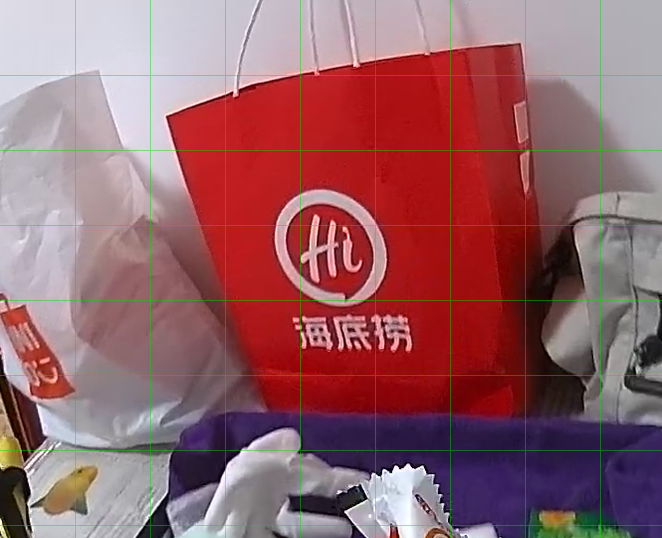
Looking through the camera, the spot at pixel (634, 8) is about 38 cm away.
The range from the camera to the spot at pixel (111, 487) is 49 cm.
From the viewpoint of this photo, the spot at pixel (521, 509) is 35 cm away.
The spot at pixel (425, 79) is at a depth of 35 cm.
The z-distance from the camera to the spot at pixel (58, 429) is 57 cm.
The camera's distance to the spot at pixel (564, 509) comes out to 33 cm.
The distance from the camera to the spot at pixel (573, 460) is 35 cm.
